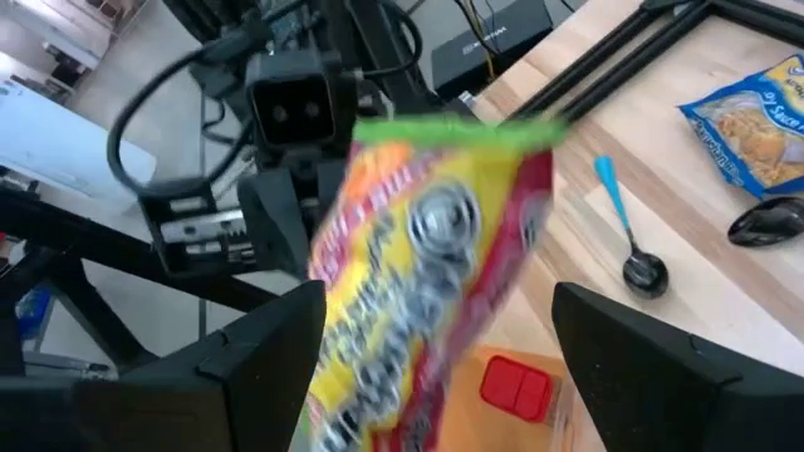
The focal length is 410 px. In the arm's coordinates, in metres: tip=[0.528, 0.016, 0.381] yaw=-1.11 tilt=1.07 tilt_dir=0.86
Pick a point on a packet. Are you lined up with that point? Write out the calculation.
Packet: pixel (435, 251)
Where the gripper would land if lowered straight down: (462, 311)
Offset right in the picture ≈ -0.001 m
Offset up in the picture ≈ 0.015 m
Picture right, in the arm's axes = (cos(yaw), sin(yaw)) = (cos(-1.11), sin(-1.11)) = (0.445, -0.896)
Picture up, in the arm's axes = (-sin(yaw), cos(yaw)) = (0.896, 0.445)
Move = offset right × picture right + offset up × picture up = -0.001 × (0.445, -0.896) + 0.015 × (0.896, 0.445) = (0.013, 0.008) m
New position = tip + move = (0.528, 0.016) + (0.013, 0.008) = (0.541, 0.024) m
Distance to move = √(0.013² + 0.008²) = 0.015 m
Lined up (within 0.02 m)? 0.015 < 0.02, so yes
